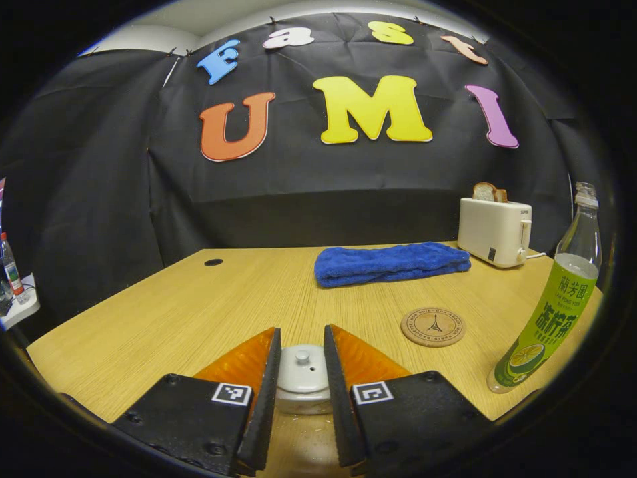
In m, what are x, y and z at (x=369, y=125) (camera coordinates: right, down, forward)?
(0.155, -0.373, 0.530)

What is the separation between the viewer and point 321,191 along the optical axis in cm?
58.7

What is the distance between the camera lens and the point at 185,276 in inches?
16.90

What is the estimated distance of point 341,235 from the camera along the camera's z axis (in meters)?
0.61

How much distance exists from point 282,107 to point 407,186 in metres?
0.48

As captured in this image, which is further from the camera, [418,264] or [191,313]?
[418,264]

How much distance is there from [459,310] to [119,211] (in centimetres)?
99.8

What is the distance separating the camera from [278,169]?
1.966ft

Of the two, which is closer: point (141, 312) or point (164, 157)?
point (141, 312)

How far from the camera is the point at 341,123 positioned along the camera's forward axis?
0.54m

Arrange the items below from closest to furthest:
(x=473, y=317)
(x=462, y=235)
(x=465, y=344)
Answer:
(x=465, y=344) → (x=473, y=317) → (x=462, y=235)

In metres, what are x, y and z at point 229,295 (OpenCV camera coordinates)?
(-0.158, 0.115, 0.345)

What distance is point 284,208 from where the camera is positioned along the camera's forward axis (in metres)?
0.62

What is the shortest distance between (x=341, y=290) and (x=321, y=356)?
24.3 centimetres

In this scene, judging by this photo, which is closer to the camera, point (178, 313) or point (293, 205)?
point (178, 313)

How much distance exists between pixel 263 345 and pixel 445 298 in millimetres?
288

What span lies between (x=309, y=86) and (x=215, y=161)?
0.43m

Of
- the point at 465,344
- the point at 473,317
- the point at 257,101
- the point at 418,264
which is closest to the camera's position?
the point at 465,344

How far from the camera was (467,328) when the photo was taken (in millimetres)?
198

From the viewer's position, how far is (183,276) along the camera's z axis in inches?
16.91

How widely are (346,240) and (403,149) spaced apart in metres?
0.34

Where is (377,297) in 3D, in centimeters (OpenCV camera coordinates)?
(9.6, 10.4, 31.9)

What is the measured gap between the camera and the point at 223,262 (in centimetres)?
53.8
